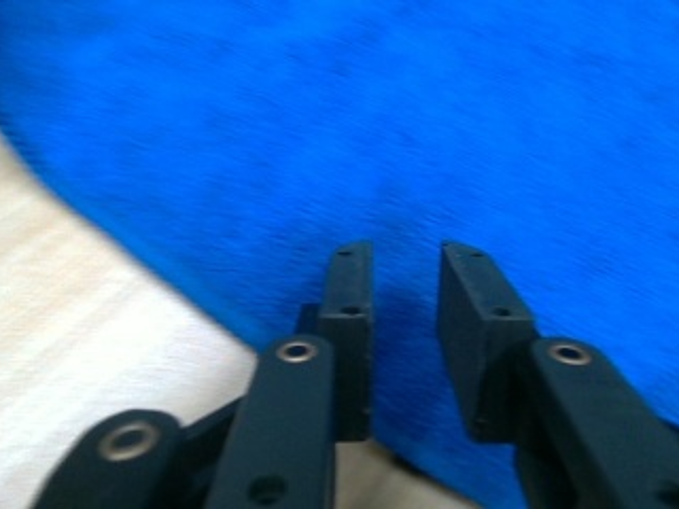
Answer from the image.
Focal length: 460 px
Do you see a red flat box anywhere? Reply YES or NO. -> NO.
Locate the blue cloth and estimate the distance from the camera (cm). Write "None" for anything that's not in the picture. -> (506, 136), 15.3 centimetres
